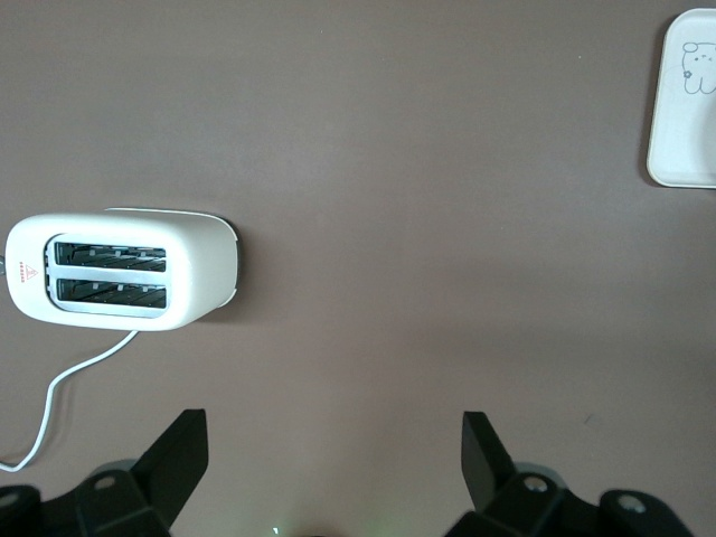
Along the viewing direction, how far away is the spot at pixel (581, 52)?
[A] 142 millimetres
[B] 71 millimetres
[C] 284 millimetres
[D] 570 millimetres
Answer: [D]
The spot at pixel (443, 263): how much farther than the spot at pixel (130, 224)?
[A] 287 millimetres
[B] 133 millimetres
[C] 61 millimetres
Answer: [B]
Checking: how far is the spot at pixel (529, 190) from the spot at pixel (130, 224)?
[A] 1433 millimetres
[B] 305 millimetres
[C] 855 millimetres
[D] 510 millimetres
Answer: [D]
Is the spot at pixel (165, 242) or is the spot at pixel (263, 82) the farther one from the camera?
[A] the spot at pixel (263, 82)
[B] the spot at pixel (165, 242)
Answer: [A]
